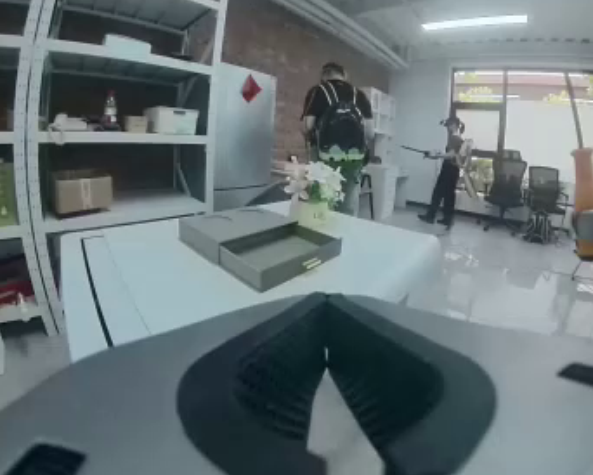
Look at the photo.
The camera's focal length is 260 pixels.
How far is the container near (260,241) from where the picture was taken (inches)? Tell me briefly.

The distance from the camera to the container near (260,241) is 24.3 inches.

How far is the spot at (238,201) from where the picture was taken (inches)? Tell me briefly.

The distance from the camera to the spot at (238,201) is 73.2 inches.

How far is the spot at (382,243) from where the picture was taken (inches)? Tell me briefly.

The distance from the camera to the spot at (382,243) is 27.0 inches.

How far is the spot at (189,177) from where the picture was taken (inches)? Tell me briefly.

The distance from the camera to the spot at (189,177) is 70.4 inches.

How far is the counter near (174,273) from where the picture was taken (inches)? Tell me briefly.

The distance from the camera to the counter near (174,273) is 18.9 inches.

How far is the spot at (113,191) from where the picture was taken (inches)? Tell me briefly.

The distance from the camera to the spot at (113,191) is 64.6 inches.

